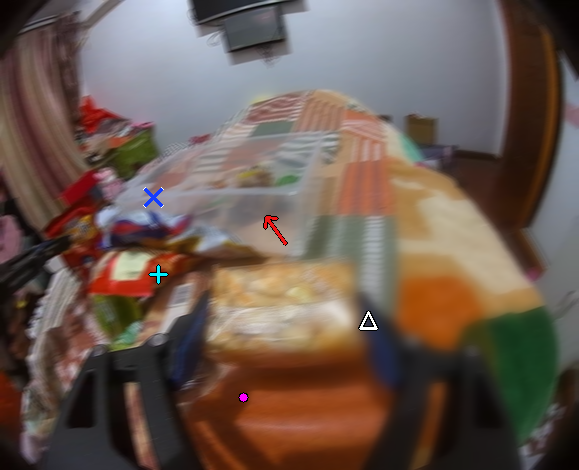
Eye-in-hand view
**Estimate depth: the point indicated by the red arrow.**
19 cm

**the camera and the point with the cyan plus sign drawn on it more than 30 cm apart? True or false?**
false

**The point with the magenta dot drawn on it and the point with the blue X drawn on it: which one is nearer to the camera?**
the point with the magenta dot drawn on it

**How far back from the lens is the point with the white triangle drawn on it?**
9 cm

